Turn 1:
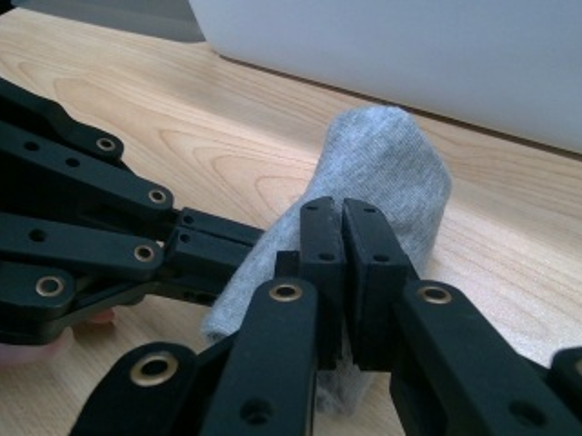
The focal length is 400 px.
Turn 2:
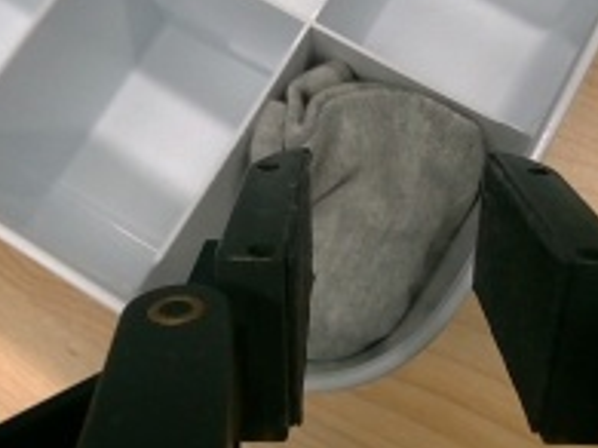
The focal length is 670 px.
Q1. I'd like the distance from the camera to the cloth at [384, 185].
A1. Maybe 15.1 centimetres.

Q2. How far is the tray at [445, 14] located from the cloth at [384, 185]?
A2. Close to 9.6 centimetres.

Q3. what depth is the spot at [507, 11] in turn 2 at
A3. 21.7 centimetres.

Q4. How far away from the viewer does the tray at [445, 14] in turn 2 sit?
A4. Roughly 21.9 centimetres.

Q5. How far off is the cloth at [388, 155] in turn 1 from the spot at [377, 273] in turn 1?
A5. Close to 3.6 centimetres.

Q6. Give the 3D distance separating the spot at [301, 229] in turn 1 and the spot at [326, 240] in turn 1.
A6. Best guess: 0.7 centimetres.

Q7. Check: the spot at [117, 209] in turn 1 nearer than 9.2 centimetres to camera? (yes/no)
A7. No

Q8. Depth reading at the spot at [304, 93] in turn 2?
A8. Looks like 16.6 centimetres.

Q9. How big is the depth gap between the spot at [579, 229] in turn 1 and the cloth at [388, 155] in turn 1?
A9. 4.1 centimetres behind.

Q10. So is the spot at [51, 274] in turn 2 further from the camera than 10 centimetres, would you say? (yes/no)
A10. Yes

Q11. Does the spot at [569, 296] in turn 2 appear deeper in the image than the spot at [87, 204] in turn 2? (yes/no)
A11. No

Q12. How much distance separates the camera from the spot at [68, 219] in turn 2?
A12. I'd estimate 20.9 centimetres.

